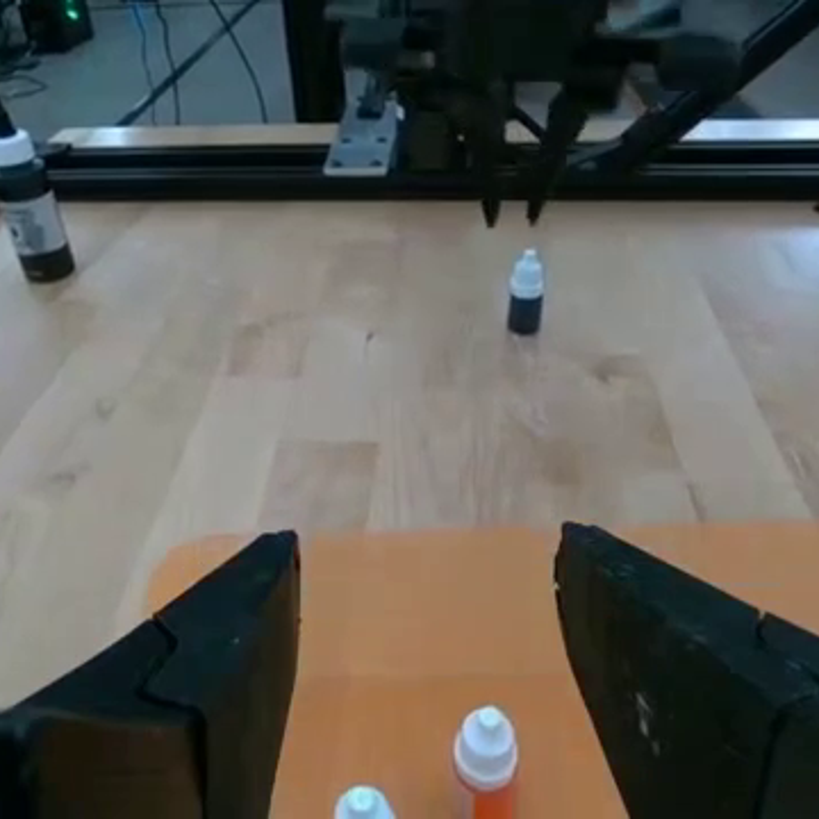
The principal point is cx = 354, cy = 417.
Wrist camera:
Along the camera's axes (x right, y down, z forward), how many cm is the orange bottle from the gripper's fingertips in x, in y, and in z? Make each value positive if it lies on that axis's positive side of the fingertips.

(2.5, 7.3, 8.9)

